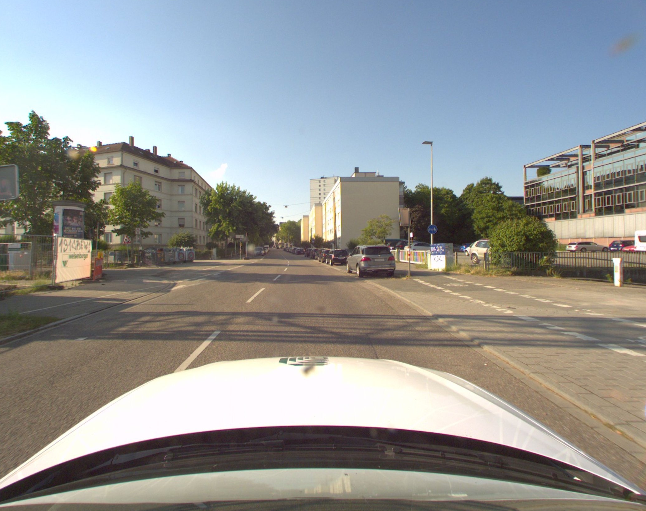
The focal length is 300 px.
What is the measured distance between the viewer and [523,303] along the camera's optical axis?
27.7 ft

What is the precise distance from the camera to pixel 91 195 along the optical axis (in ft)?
58.5

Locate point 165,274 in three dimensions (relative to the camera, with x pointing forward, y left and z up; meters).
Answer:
(18.06, 9.87, -1.19)

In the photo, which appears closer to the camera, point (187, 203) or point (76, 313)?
point (76, 313)

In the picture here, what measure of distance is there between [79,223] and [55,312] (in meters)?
11.5

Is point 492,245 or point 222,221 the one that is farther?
point 222,221

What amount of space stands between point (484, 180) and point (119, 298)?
71892 mm

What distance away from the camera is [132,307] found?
7816 mm

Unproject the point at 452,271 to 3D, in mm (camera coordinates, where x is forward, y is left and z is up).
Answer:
(17445, -7085, -877)

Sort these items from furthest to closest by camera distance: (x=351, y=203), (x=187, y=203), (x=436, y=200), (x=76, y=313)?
(x=436, y=200), (x=351, y=203), (x=187, y=203), (x=76, y=313)

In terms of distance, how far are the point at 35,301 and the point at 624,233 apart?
62.4 metres

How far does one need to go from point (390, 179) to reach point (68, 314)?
6281 cm

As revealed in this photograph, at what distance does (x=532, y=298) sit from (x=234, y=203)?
37.4 m

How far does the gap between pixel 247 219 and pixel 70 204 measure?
28.7 m

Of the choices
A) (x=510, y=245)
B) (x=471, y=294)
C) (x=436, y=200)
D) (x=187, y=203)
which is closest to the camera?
(x=471, y=294)

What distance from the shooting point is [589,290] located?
34.2 ft

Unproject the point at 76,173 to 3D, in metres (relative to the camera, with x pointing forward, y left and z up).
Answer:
(17.49, 15.52, 5.07)

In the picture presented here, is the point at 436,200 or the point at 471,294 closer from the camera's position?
the point at 471,294

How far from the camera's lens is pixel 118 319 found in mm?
6473

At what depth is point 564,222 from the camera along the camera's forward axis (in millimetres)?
54502

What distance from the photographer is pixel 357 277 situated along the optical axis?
16830 millimetres

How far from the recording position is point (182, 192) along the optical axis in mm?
56872

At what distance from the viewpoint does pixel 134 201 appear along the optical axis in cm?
2608
